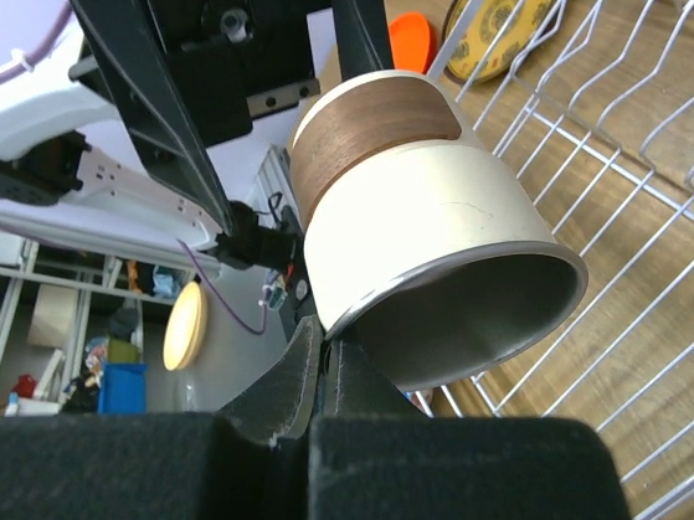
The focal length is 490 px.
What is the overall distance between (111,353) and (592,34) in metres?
2.737

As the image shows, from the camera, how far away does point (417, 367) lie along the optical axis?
0.171m

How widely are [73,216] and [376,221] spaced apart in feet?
2.908

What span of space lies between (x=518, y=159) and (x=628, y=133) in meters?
0.098

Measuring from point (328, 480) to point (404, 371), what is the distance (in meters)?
0.141

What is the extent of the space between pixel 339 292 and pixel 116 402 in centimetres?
233.4

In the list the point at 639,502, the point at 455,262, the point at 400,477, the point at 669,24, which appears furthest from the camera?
the point at 669,24

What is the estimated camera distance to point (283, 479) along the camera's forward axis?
5.1 cm

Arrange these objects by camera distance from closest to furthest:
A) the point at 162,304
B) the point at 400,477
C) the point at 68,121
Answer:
the point at 400,477
the point at 68,121
the point at 162,304

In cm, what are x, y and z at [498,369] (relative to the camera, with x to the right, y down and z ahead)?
(12.6, 9.1, 40.4)

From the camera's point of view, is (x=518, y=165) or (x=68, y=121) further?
(x=518, y=165)

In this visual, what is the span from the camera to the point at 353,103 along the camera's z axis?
5.82 inches

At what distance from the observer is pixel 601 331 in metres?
0.337

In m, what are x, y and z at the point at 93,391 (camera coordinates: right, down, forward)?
(-1.157, 0.601, 2.212)

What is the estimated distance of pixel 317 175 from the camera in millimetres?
145

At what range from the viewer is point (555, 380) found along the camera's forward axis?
0.358m

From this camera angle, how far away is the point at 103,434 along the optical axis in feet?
0.112

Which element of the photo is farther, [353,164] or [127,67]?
[127,67]

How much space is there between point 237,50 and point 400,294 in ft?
0.503

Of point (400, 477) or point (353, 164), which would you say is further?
point (353, 164)

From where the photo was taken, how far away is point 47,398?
2405mm

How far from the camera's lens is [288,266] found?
29.93 inches

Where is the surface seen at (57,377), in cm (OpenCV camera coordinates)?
(-150.9, 61.5, 252.3)
